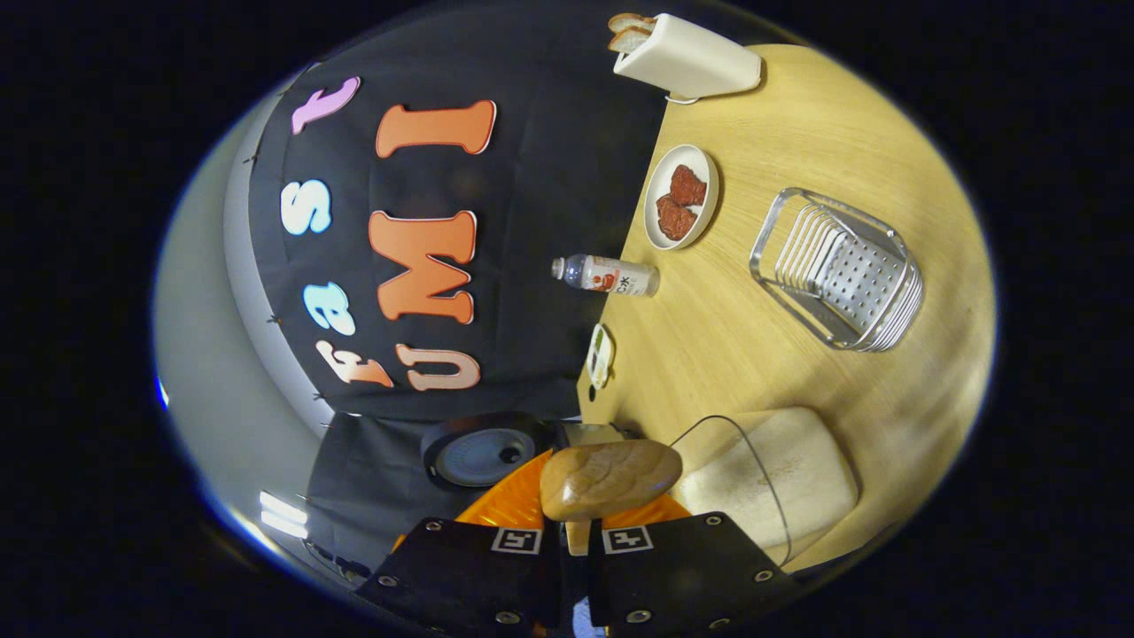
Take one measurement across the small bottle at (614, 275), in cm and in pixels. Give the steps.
Real span ≈ 19.0 cm
Edges: (552, 267), (658, 281)
Span in the image = √((658 - 552)² + (281 - 267)²) = 107 px
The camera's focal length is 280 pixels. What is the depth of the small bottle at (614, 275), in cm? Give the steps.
Distance = focal length · real span / span in the image = 280 · 19.0 / 107 = 49.7 cm
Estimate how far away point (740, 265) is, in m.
0.298
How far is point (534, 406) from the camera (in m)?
1.050
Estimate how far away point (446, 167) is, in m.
0.539
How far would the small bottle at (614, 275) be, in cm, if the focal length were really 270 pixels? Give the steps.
Distance = focal length · real span / span in the image = 270 · 19.0 / 107 = 47.9 cm
